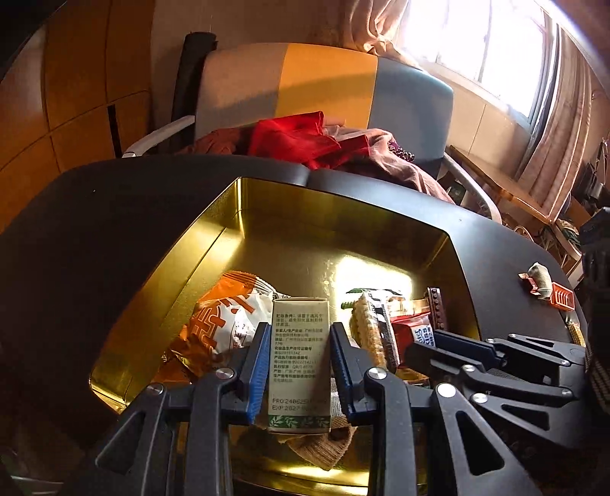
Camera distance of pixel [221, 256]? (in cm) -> 24.4 centimeters
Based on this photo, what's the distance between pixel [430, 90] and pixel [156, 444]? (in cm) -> 116.3 centimeters
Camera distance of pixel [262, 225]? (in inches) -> 11.3 inches
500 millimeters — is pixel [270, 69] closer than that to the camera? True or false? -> False
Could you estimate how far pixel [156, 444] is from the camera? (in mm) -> 43 millimeters
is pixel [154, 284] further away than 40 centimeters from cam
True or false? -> False
